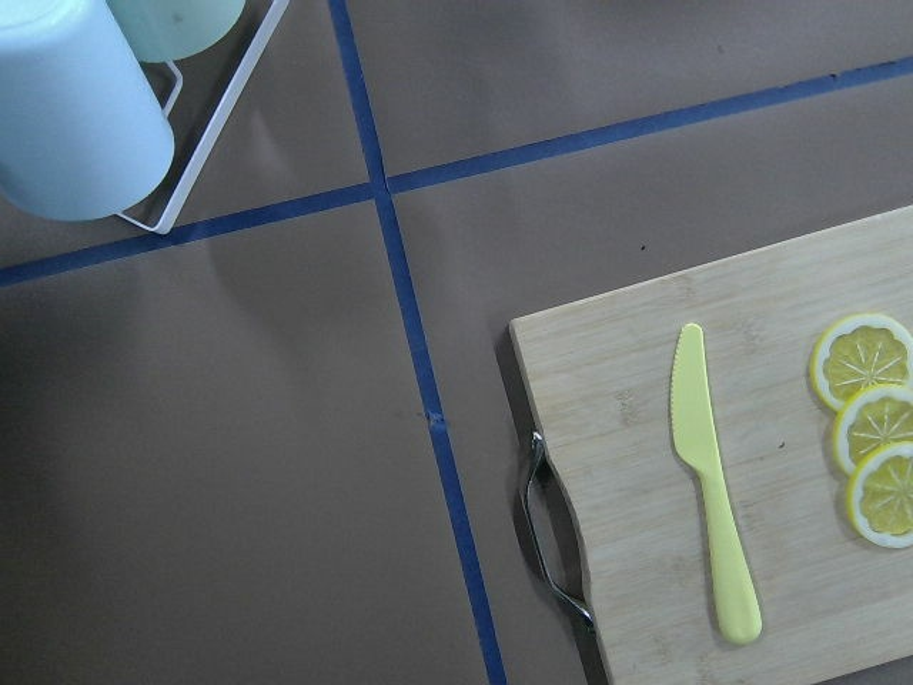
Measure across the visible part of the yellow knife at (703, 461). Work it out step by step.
Actual size ~ 16.9 cm
Opposite edges: (679, 341), (741, 644)
Size in pixels = sqrt((741 - 679)**2 + (644 - 341)**2) = 309 px
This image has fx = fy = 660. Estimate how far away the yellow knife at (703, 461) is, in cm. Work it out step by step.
Distance = focal length * actual size / size in pixels = 660 * 16.9 / 309 = 36.1 cm
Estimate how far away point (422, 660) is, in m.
0.371
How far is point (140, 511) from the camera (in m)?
0.369
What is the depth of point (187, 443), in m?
0.370
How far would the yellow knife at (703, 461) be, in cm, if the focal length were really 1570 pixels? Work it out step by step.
Distance = focal length * actual size / size in pixels = 1570 * 16.9 / 309 = 85.9 cm
